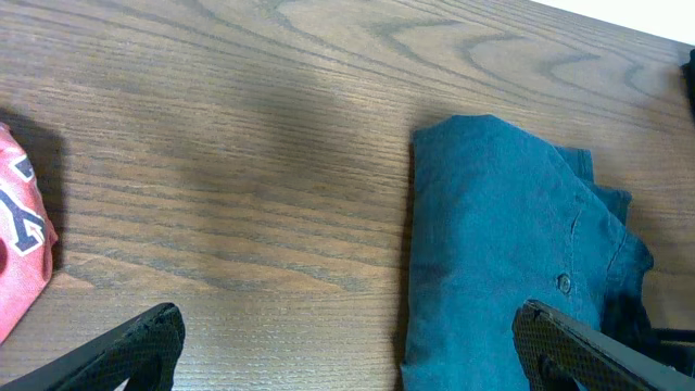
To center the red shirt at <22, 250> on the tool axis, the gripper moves 177 millimeters left and 37 millimeters down.
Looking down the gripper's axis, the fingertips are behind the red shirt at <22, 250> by 85 millimeters.
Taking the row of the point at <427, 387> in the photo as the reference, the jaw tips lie above it.
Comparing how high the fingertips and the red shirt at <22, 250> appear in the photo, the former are lower.
